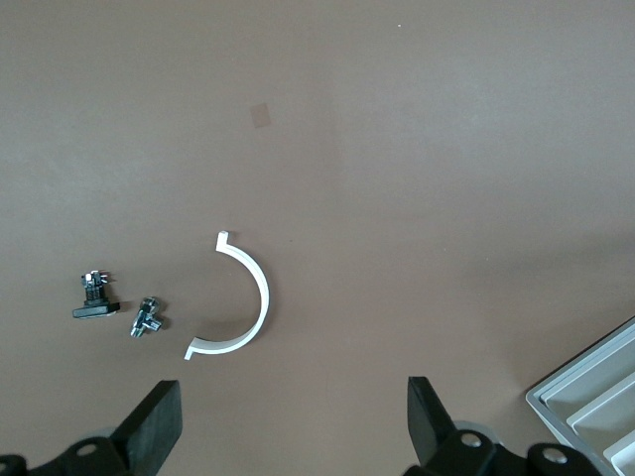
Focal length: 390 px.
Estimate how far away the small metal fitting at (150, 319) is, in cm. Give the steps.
Physical span ≈ 3.6 cm
Edges: (137, 314), (161, 324)
Span in pixels = √((161 - 137)² + (324 - 314)²) = 26 px
Distance from the camera = focal length × physical span / span in pixels = 390 × 3.6 / 26 = 54.0 cm
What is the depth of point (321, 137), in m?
0.519
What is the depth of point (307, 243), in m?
0.542
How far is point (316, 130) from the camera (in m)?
0.517
